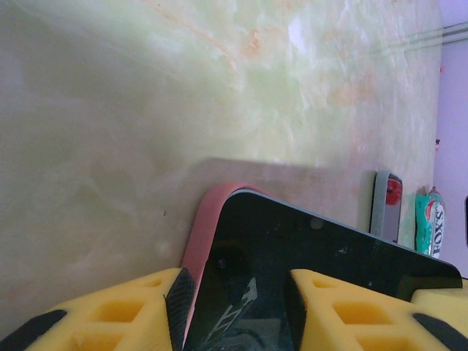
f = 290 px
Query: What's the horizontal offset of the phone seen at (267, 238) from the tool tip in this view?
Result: 1.2 centimeters right
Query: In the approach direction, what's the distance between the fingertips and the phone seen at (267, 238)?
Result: about 2.1 centimeters
